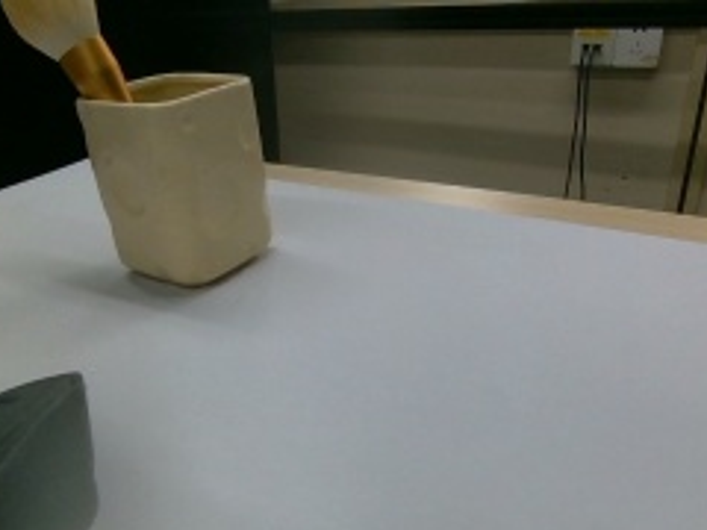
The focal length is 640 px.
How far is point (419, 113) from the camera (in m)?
1.55
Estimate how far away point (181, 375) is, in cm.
30.7
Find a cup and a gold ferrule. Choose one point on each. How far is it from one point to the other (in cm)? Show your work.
Cup: pixel (172, 142), depth ~ 33.6 cm
Gold ferrule: pixel (89, 66), depth ~ 34.7 cm
Gap across the image ~ 6.7 cm
Depth gap = 34.7 - 33.6 = 1.1 cm
Total distance = sqrt(gap across the image**2 + depth gap**2) = sqrt(6.7**2 + 1.1**2) = 6.8 cm
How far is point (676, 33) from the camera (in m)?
1.22
